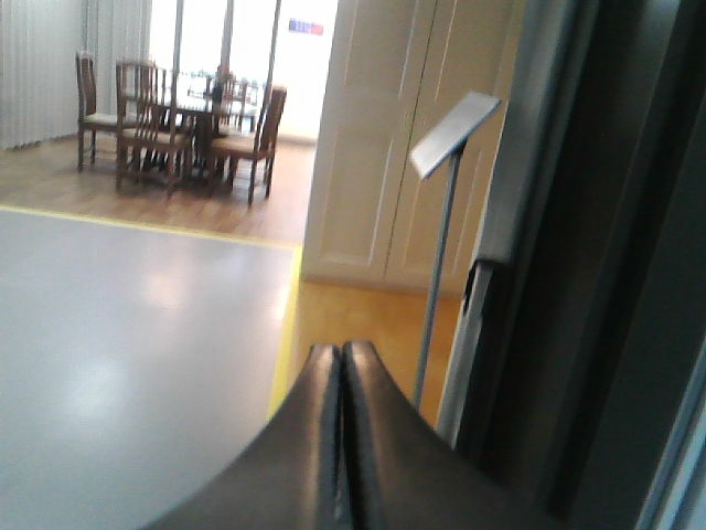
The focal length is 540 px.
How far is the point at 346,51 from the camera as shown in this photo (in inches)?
98.31

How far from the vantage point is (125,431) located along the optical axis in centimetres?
169.6

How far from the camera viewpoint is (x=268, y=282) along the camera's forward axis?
9.180ft

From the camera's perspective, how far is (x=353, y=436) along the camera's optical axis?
9.3cm

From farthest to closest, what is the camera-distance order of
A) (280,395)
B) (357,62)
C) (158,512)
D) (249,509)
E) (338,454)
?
1. (357,62)
2. (280,395)
3. (158,512)
4. (338,454)
5. (249,509)

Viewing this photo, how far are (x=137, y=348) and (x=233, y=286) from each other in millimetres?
677

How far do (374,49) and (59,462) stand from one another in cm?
201.4

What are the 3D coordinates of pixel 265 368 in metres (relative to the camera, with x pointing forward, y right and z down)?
(2.080, -0.289, 0.474)

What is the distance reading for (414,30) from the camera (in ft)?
8.13

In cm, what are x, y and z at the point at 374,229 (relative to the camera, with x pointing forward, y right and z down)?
(276.0, 16.9, -7.5)

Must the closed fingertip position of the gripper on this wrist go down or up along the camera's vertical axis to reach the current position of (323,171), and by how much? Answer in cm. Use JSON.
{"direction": "up", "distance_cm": 38.4}

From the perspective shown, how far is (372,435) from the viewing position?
0.08 meters

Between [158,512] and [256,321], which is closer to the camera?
[158,512]

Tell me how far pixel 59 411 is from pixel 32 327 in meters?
0.57

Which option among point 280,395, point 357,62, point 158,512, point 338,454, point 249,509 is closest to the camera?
point 249,509

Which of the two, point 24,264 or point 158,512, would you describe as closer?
point 158,512

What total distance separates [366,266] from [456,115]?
1701 millimetres

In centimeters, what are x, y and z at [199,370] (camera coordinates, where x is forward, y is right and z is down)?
(203.1, -52.7, 47.0)

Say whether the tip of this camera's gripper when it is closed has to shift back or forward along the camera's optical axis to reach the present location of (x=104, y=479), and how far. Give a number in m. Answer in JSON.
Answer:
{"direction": "forward", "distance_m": 1.399}

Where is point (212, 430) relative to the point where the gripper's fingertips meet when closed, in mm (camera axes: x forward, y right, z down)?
(1631, -411, 564)

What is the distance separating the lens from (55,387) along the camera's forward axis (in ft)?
6.08

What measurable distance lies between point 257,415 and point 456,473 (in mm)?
1864

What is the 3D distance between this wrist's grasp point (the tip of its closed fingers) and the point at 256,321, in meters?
2.32

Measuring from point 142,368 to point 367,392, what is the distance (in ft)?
6.86

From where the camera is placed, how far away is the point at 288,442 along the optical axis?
0.08m

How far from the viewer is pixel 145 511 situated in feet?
4.75

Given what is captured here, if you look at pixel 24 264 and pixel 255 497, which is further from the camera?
pixel 24 264
